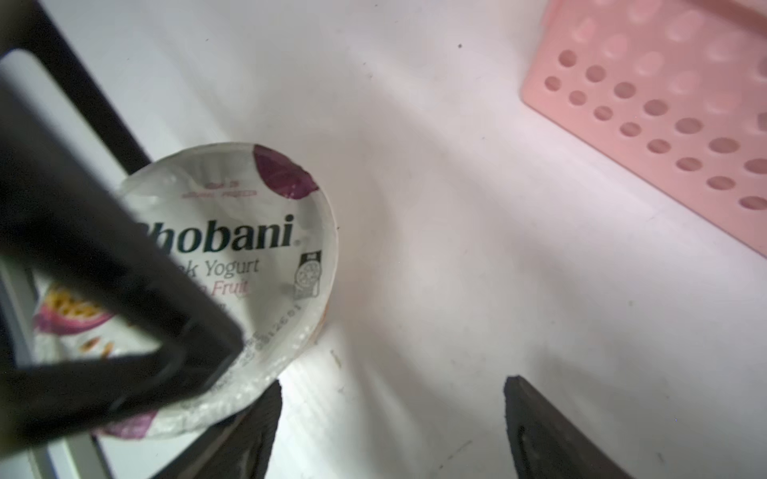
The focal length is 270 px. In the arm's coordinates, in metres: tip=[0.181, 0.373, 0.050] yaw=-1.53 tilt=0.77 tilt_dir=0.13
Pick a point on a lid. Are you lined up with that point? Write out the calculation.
Lid: pixel (257, 232)
Going straight down, the gripper lands at: (391, 373)
Offset right in the picture ≈ -0.046 m
Offset up in the picture ≈ 0.051 m
Picture right, in the arm's axes = (cos(yaw), sin(yaw)) = (cos(-1.53), sin(-1.53)) = (0.041, -0.999)
Picture up, in the arm's axes = (-sin(yaw), cos(yaw)) = (0.999, 0.041)
Move = offset right * picture right + offset up * picture up = -0.046 * (0.041, -0.999) + 0.051 * (0.999, 0.041) = (0.049, 0.048) m
Goal = tip + move = (0.181, 0.373) + (0.049, 0.048) = (0.230, 0.421) m
Distance to move = sqrt(0.049^2 + 0.048^2) = 0.069 m
Lined up (within 0.02 m)? 0.069 >= 0.02, so no
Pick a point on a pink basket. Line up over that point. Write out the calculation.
Pink basket: pixel (664, 82)
Going straight down, the gripper lands at: (391, 373)
Offset right in the picture ≈ 0.120 m
Offset up in the picture ≈ 0.112 m
Picture right, in the arm's axes = (cos(yaw), sin(yaw)) = (cos(-1.53), sin(-1.53)) = (0.041, -0.999)
Picture up, in the arm's axes = (-sin(yaw), cos(yaw)) = (0.999, 0.041)
Move = offset right * picture right + offset up * picture up = 0.120 * (0.041, -0.999) + 0.112 * (0.999, 0.041) = (0.117, -0.115) m
Goal = tip + move = (0.181, 0.373) + (0.117, -0.115) = (0.298, 0.258) m
Distance to move = sqrt(0.117^2 + (-0.115)^2) = 0.164 m
Already lined up (within 0.02 m)? 0.164 >= 0.02, so no
